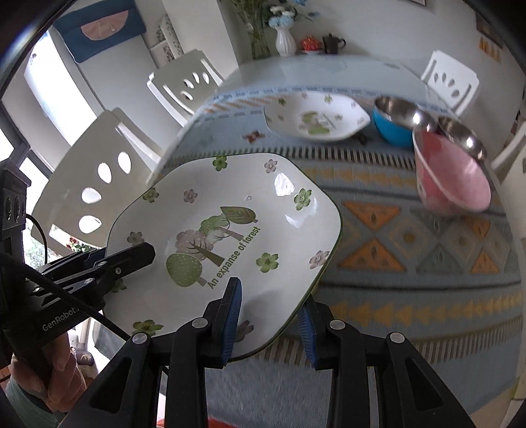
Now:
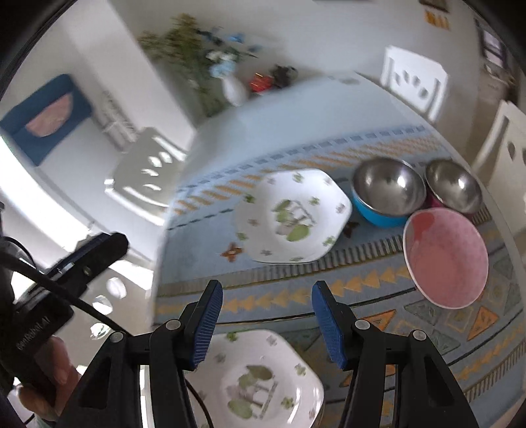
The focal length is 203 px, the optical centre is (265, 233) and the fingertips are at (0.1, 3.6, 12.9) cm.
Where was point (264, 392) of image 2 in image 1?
[234, 240]
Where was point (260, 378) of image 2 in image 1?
[235, 222]
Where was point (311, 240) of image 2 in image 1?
[329, 136]
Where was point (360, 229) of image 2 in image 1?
[374, 143]
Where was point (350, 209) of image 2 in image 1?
[368, 121]
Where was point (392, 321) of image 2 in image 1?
[396, 217]
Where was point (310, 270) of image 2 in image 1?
[324, 156]
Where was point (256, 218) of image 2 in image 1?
[283, 116]
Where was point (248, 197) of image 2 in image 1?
[281, 100]
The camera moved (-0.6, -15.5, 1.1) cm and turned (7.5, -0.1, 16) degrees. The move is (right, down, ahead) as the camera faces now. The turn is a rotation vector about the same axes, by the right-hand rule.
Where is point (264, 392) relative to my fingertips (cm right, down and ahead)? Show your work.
Same point in image 1: (234, 240)
Lens distortion: too large to triangulate
Estimated depth ≈ 20.4 cm
Right of the camera ≈ -0.1 cm
Down from the camera ≈ 20.5 cm
Offset = (right, down, depth) - fingertips = (-0.1, 20.5, 20.4) - (0.1, 3.6, 12.9) = (-0.2, 16.9, 7.5) cm
Is that point where the fingertips would close? no
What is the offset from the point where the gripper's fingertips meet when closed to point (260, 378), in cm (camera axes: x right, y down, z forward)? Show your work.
Same point in image 1: (235, 222)
Lens distortion: too large to triangulate
Estimated depth ≈ 22.0 cm
Right of the camera ≈ -0.6 cm
Down from the camera ≈ 19.2 cm
Offset = (right, down, depth) - fingertips = (-0.6, 19.2, 22.0) - (0.1, 3.6, 12.9) = (-0.7, 15.6, 9.1) cm
Is that point where the fingertips would close? no
